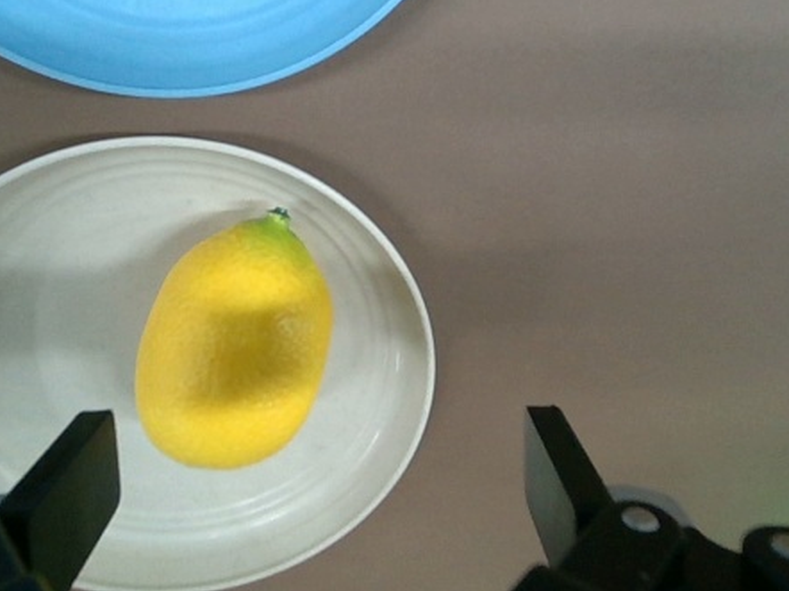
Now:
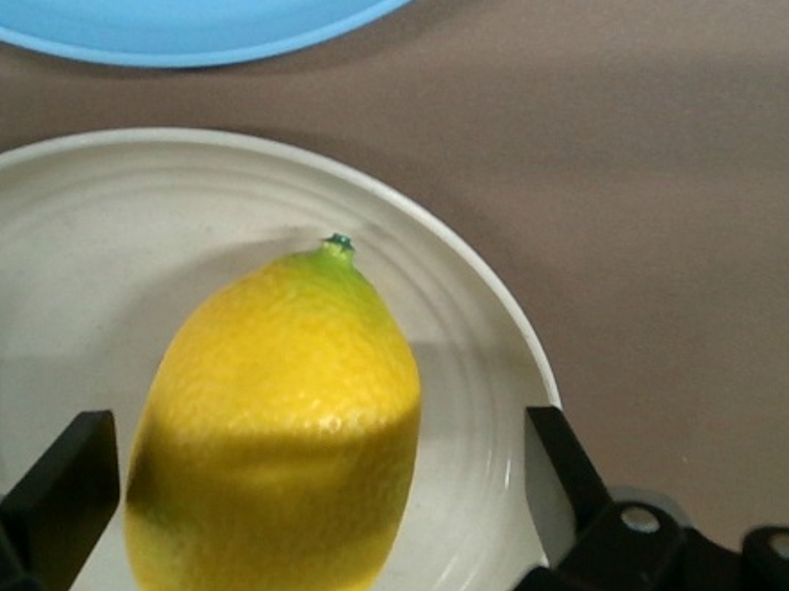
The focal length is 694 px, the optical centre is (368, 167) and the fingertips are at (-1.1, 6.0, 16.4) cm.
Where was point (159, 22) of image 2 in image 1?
[160, 65]
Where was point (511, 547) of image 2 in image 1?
[402, 412]
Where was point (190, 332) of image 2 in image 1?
[179, 270]
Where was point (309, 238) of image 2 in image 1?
[260, 209]
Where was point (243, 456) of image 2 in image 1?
[215, 347]
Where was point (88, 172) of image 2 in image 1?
[106, 163]
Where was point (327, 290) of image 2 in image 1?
[270, 244]
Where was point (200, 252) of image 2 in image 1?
[184, 217]
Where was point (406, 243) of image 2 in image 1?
[326, 213]
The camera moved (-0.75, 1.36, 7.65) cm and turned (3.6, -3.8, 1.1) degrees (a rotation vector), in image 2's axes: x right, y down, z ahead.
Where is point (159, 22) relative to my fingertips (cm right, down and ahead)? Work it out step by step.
Same point in image 1: (160, 65)
Lens distortion: small
Corrected for the turn = (160, 65) rotated by (-3.6, 3.8, -1.1) degrees = (209, 114)
Shift in y = 114 - 22 = 92 px
Pixels from centre = 114 - 167 = -53 px
Depth = (focal length * move down - pixels from centre * move ahead) / shift = (694 * 1.36 - (-53) * 7.65) / 92 = (943.84 - (-405.45)) / 92 = 1349.29 / 92 = 14.7 cm
Right of the camera = (x - centre x) * depth / focal length = (159 - 368) * 14.7 / 694 = -4.4 cm
Down from the camera = (y - centre y) * depth / focal length = (22 - 167) * 14.7 / 694 = -3.1 cm
Offset = (right, down, depth) - fingertips = (-4.4, -3.1, 14.7) - (-1.1, 6.0, 16.4) = (-3.3, -9.1, -1.7) cm
Would closing now pinch that exact spot? no
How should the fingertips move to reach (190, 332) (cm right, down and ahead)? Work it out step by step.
Same point in image 1: (179, 270)
Lens distortion: small
Corrected for the turn = (179, 270) rotated by (-3.6, 3.8, -1.1) degrees = (228, 316)
Shift in x = 228 - 190 = 38 px
Pixels from centre = 228 - 368 = -140 px
Depth = (focal length * move right - pixels from centre * move ahead) / shift = (694 * (-0.75) - (-140) * 7.65) / 38 = (-520.5 - (-1071)) / 38 = 550.5 / 38 = 14.5 cm
Right of the camera = (x - centre x) * depth / focal length = (190 - 368) * 14.5 / 694 = -3.7 cm
Down from the camera = (y - centre y) * depth / focal length = (332 - 167) * 14.5 / 694 = 3.4 cm
Offset = (right, down, depth) - fingertips = (-3.7, 3.4, 14.5) - (-1.1, 6.0, 16.4) = (-2.6, -2.6, -1.9) cm
Would closing now pinch that exact spot? no
